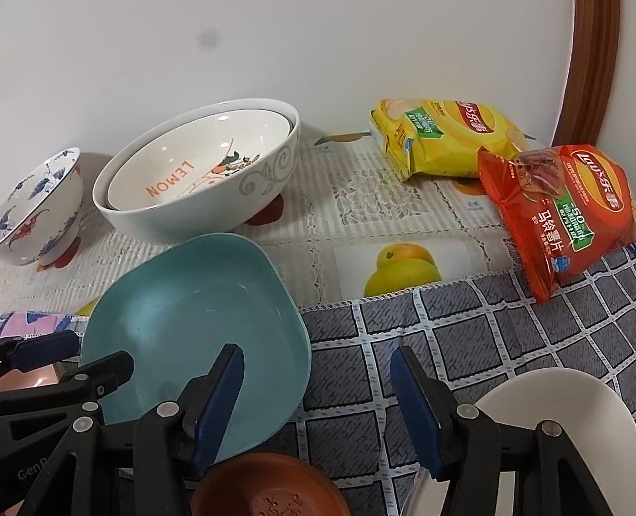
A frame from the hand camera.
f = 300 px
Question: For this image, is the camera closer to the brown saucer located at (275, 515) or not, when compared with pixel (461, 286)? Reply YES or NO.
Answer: YES

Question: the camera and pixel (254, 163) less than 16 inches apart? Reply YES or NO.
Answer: YES

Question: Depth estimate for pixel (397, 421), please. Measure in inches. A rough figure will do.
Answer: 5

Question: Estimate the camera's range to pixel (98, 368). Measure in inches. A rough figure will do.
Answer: 5

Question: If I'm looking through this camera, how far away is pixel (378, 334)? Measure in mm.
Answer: 172

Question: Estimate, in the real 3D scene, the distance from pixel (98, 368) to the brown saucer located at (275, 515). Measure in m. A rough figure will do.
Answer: 0.11

